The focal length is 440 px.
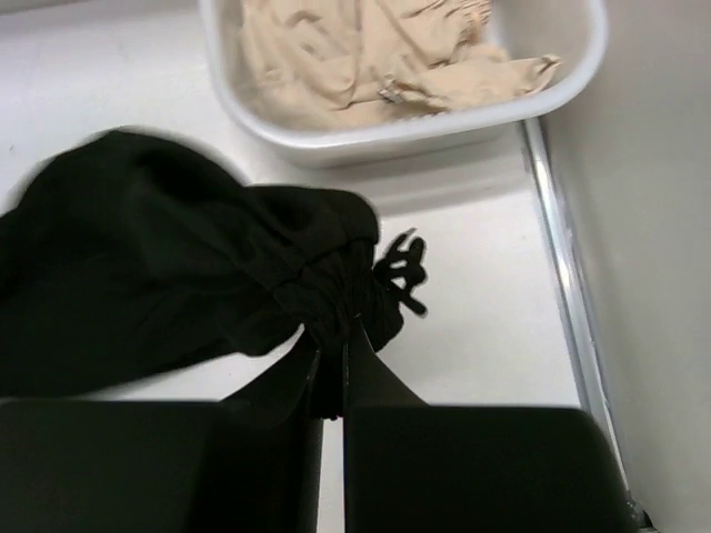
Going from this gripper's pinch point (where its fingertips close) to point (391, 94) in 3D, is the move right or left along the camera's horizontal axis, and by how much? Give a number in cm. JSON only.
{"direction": "right", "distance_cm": 3.9}

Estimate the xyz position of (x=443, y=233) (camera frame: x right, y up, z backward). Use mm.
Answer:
(101, 46, -503)

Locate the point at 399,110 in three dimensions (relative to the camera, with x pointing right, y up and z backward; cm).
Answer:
(4.2, 15.8, -42.1)

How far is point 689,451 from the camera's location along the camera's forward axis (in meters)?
0.427

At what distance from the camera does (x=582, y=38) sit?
0.381m

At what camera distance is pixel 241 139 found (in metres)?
0.510

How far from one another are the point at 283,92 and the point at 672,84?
0.337 meters

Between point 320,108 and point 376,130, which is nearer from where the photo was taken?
point 376,130

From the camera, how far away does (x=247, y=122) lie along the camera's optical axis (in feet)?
1.185

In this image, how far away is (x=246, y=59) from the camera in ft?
1.382

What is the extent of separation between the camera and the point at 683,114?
346 millimetres

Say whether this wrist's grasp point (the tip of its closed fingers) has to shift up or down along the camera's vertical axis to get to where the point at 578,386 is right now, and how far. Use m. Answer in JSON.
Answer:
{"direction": "down", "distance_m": 0.115}

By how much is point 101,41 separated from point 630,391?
751 mm

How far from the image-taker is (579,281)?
52.0cm

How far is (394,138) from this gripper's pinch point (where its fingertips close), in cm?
24.6

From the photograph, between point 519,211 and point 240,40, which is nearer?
point 240,40

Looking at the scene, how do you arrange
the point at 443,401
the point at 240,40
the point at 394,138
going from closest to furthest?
the point at 394,138 → the point at 240,40 → the point at 443,401

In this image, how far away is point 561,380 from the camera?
0.491 m

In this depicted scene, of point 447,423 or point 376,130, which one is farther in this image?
point 376,130

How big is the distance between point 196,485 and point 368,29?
0.517 metres

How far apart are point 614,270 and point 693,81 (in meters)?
0.211

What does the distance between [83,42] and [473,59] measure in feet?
1.510

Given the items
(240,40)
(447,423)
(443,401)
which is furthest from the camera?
(443,401)

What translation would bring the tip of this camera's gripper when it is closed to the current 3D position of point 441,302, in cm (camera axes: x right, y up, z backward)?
(10.4, -1.7, -34.7)

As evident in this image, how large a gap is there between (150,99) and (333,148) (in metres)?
0.291

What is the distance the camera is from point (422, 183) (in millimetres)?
507

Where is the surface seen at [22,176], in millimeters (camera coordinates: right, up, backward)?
(-391, 114, -504)
